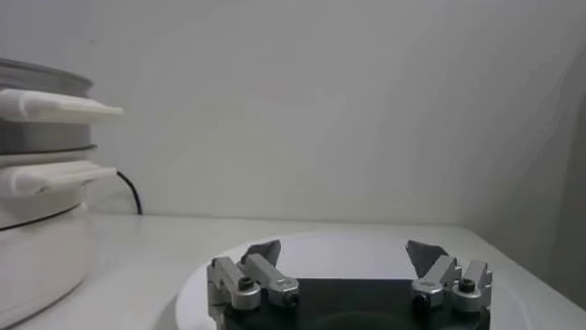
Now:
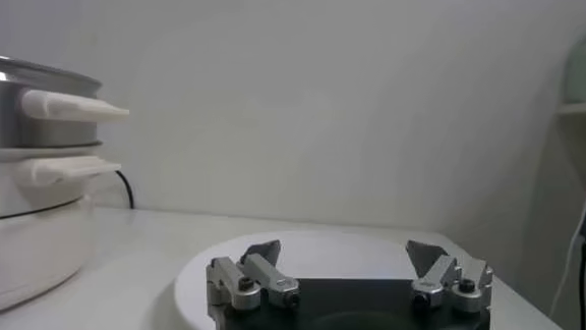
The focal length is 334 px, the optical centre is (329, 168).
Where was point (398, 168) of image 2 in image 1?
[417, 160]
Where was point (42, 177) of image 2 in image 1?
[23, 187]
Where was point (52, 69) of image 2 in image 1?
[29, 66]
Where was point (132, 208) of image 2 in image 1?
[140, 214]
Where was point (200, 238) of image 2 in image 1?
[210, 244]
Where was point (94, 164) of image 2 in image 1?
[85, 169]
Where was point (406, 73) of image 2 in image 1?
[421, 58]
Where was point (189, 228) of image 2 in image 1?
[199, 233]
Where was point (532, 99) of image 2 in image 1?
[561, 78]
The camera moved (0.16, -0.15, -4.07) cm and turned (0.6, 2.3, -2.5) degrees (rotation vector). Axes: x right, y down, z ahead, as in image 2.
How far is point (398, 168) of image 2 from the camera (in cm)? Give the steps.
In image 1: (417, 160)
Lens distortion: small
Without the rotation = (417, 160) rotated by (-0.6, -2.3, 2.5) degrees = (403, 167)
Disparity in x = 403 - 398 = 5 px, too small to triangulate
Depth by eye ~ 71.7 cm
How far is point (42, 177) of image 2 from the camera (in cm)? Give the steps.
In image 1: (23, 187)
Lens distortion: small
Without the rotation = (23, 187) rotated by (-0.6, -2.3, 2.5) degrees = (-3, 177)
Disparity in x = -3 - 42 = -45 px
Pixels from centre = -3 - 329 = -332 px
Depth = (focal length * move right - pixels from centre * move ahead) / disparity = (334 * 0.16 - (-332) * (-4.07)) / (-45) = (53.44 - 1351.24) / (-45) = -1297.8 / (-45) = 28.8 cm
